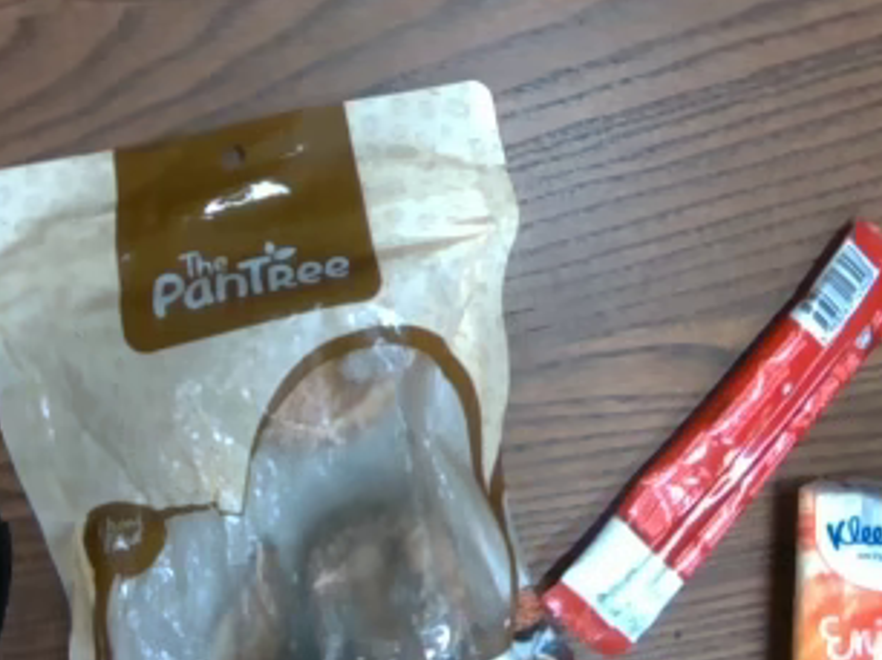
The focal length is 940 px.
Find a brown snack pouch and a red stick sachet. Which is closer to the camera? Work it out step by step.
Brown snack pouch: pixel (234, 324), depth: about 25.2 cm
Red stick sachet: pixel (690, 497), depth: about 28.6 cm
Compare the depths: 25.2 < 28.6
Closer to the camera: brown snack pouch
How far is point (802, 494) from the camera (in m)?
0.283
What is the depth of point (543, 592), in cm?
28.7
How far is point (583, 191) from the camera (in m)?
0.299
